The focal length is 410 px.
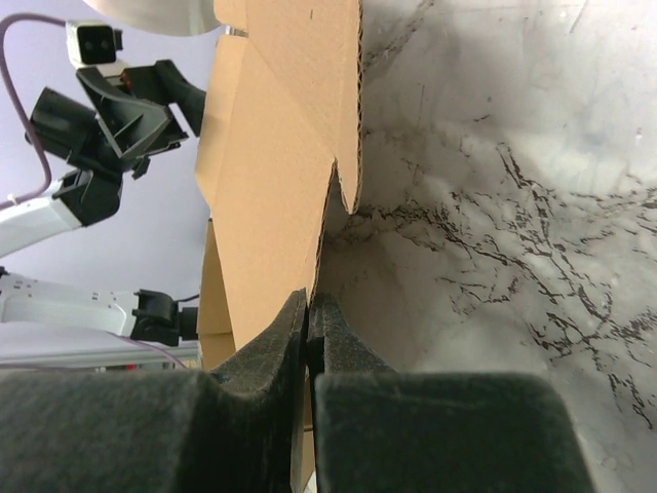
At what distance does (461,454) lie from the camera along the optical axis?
3.0cm

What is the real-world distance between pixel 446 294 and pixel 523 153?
2.62 inches

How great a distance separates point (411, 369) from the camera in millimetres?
199

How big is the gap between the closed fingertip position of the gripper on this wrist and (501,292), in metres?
0.070

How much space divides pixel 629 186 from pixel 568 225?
0.021 meters

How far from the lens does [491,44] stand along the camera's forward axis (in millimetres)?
156

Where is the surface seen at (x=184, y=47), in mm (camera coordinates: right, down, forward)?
(-301, -413, 826)

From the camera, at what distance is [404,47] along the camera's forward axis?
0.696 feet

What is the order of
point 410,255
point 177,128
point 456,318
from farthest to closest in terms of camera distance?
point 177,128, point 410,255, point 456,318

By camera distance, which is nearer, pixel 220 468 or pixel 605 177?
pixel 220 468

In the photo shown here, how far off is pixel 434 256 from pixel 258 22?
0.223 meters

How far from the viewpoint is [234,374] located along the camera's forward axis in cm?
7.5

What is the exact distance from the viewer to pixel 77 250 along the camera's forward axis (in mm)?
899

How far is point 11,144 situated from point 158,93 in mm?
516

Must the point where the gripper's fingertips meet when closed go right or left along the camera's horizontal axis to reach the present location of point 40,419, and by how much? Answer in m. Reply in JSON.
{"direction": "left", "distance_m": 0.016}

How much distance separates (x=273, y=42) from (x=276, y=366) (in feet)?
0.764

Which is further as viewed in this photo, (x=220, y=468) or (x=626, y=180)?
(x=626, y=180)

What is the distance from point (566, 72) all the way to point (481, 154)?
0.040 meters

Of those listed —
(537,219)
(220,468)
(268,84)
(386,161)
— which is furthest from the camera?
(268,84)

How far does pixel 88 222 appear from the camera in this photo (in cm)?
54.6

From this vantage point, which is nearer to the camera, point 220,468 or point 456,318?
point 220,468

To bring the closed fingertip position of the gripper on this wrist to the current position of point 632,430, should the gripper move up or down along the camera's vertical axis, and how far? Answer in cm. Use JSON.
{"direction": "down", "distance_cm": 3.1}

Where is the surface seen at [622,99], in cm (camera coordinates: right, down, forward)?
(8.2, -4.2, 11.2)

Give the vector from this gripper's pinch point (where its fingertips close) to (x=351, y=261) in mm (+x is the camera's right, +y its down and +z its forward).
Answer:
(20, -10, 112)

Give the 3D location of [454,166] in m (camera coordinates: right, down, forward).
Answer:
(0.054, -0.035, 0.175)

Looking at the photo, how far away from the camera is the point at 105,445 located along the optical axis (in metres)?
0.030

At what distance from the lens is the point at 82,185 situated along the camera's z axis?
20.24 inches
